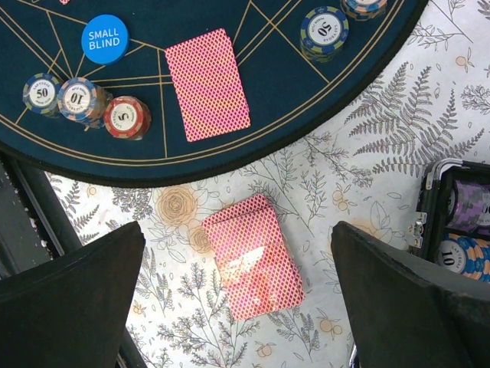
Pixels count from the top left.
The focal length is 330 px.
Measured side to side, is the cards larger than 30 millimeters? Yes or no?
Answer: Yes.
Length of the cards (millimeters)? Number only.
Answer: 98
Report the point-to-point distance between the tablecloth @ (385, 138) and the deck @ (253, 257). I need it in millimeters. Number only.
Answer: 160
